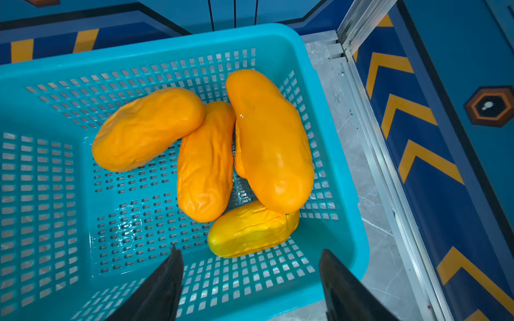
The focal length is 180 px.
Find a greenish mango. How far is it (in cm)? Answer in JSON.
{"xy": [253, 231], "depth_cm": 20.7}
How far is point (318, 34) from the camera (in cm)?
36.0
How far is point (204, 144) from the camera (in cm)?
21.5
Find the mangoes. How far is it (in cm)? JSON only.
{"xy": [206, 161], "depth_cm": 21.0}
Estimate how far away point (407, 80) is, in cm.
29.3
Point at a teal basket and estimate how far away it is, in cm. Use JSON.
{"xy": [50, 156], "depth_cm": 22.0}
